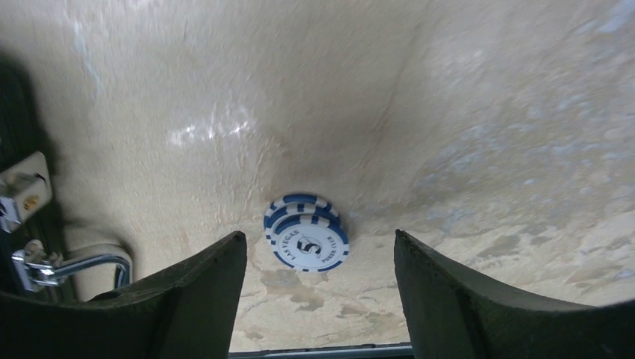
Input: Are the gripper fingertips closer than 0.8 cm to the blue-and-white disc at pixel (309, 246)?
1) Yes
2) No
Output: 2
